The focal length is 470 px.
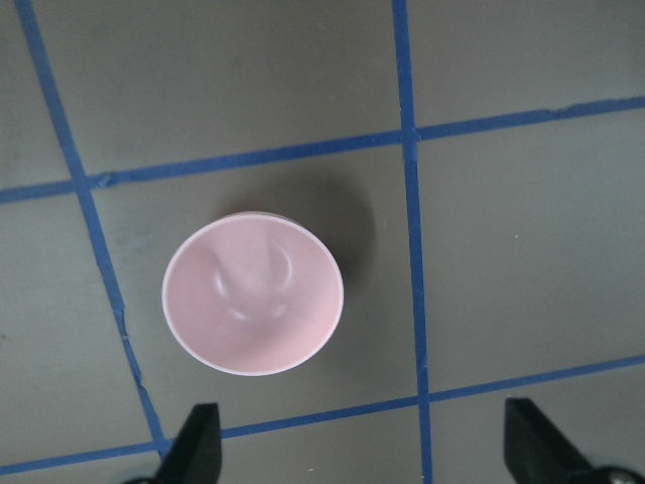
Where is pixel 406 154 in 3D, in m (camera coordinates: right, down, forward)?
(0.060, -0.064, 0.339)

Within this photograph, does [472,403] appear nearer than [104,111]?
No

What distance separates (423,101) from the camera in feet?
1.072

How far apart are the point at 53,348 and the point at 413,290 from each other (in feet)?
0.939

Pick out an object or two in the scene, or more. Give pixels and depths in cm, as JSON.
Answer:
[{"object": "bowl", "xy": [251, 293], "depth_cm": 36.3}]

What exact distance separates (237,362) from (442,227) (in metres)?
0.183

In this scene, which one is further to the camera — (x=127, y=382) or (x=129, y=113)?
(x=127, y=382)

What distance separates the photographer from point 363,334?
0.387 metres

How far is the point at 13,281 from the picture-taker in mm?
341

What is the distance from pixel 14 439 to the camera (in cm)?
38.8

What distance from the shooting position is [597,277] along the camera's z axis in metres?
0.389

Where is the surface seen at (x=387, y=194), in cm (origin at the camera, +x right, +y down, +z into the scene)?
(4.7, -3.7, 34.7)

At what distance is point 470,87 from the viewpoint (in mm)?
326

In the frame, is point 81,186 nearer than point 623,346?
Yes

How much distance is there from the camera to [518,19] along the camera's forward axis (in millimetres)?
315

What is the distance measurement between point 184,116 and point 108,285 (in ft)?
0.460

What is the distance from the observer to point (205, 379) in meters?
0.387

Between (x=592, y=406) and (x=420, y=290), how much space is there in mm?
215
